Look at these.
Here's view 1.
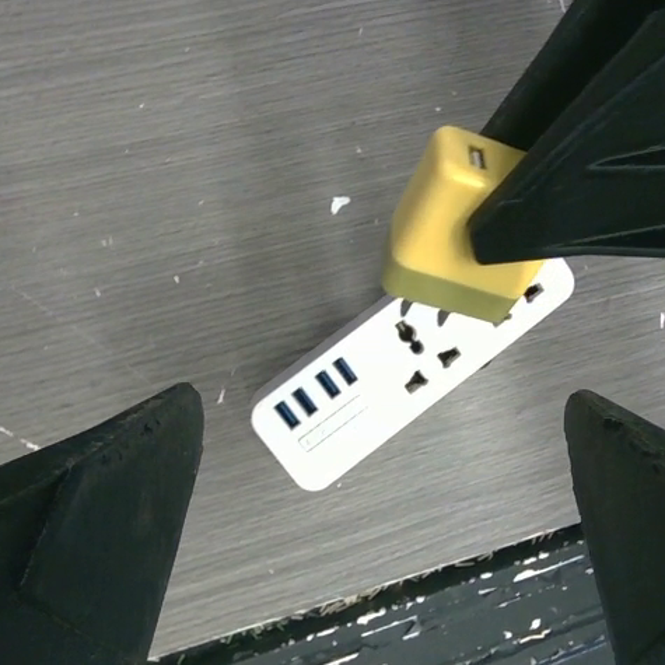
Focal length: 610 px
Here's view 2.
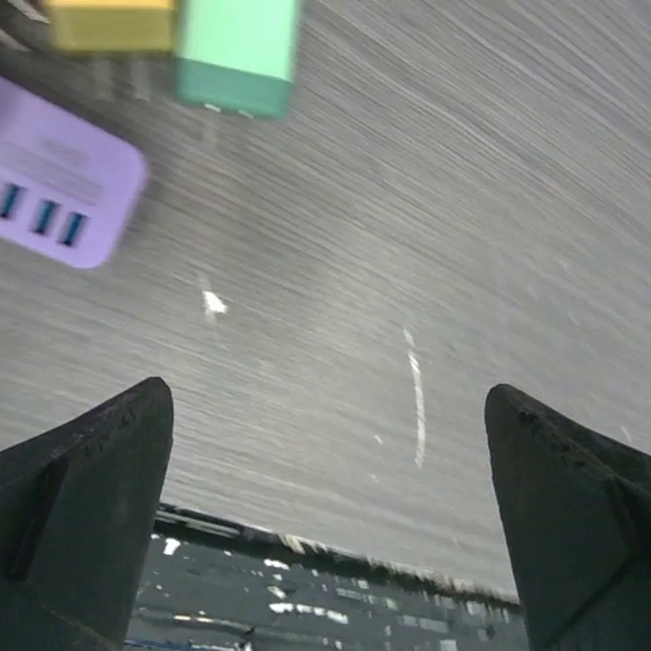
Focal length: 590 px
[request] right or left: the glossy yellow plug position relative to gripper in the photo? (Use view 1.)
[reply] right
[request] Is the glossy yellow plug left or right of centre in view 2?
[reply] left
